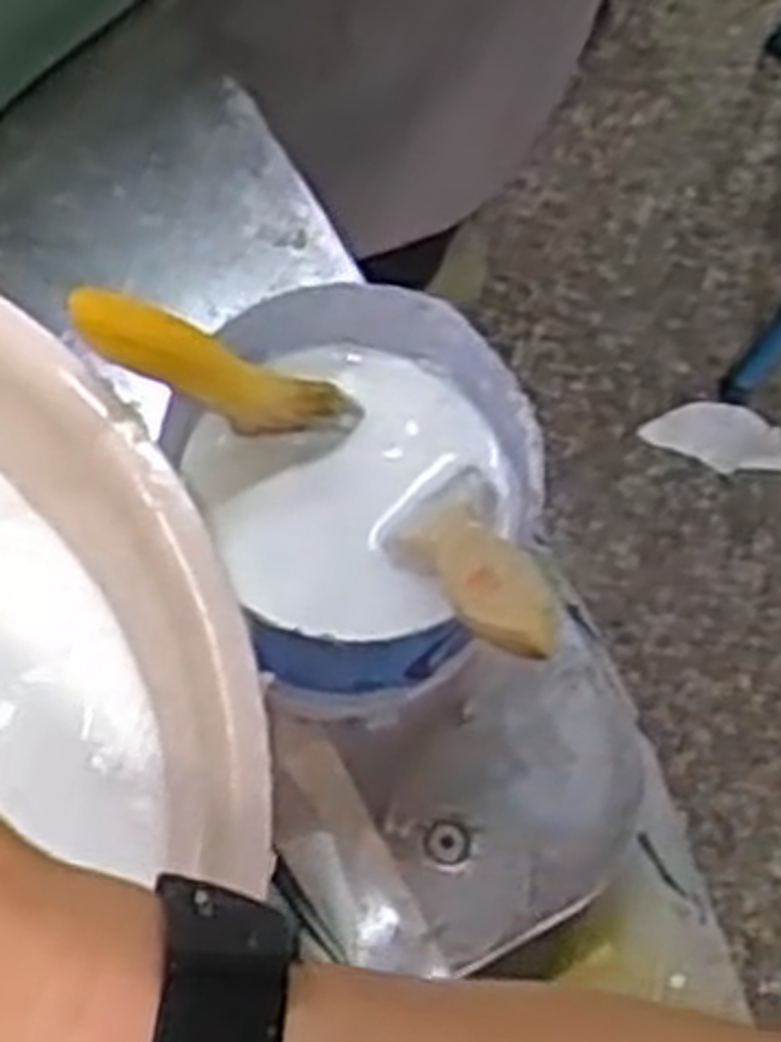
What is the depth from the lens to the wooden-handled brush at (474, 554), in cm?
41.3
